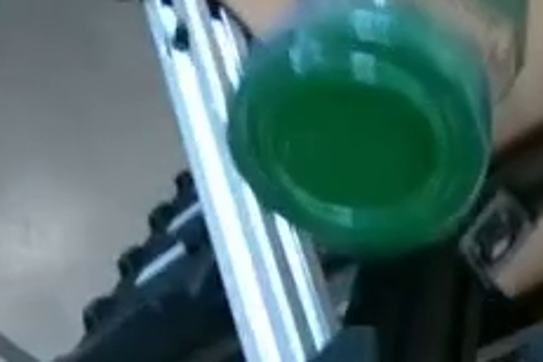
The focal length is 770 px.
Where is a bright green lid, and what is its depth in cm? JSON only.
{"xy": [360, 104], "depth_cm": 14.0}
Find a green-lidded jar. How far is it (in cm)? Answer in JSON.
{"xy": [389, 64], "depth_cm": 13.5}
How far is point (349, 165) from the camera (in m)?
0.148
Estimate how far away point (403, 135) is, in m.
0.142
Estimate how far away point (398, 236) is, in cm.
15.5
